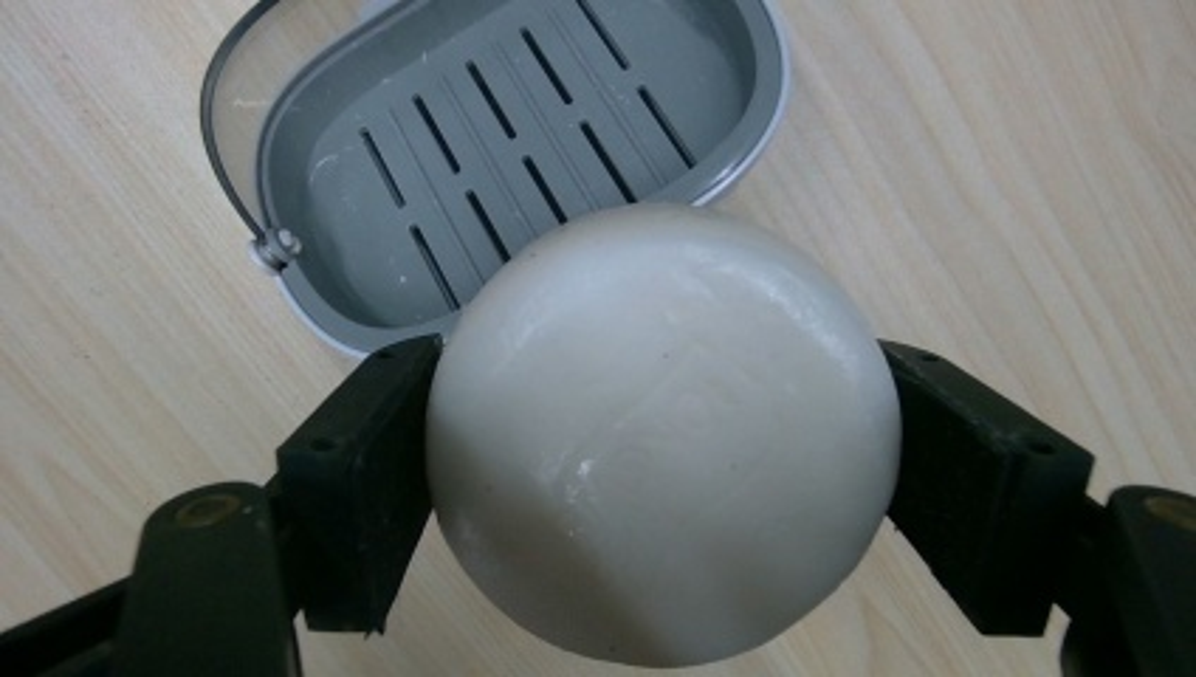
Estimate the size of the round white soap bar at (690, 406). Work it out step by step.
True size ≈ 6.2 cm
Endpoints: (495, 602), (822, 275)
Size in the image = sqrt((822 - 495)^2 + (602 - 275)^2) = 462 px
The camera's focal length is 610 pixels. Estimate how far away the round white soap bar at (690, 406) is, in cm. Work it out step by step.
Depth = focal length * true size / size in the image = 610 * 6.2 / 462 = 8.2 cm
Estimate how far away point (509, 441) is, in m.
0.078
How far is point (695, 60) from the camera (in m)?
0.168
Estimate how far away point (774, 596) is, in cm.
8.0
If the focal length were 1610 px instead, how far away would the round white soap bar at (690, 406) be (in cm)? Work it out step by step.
Depth = focal length * true size / size in the image = 1610 * 6.2 / 462 = 21.6 cm
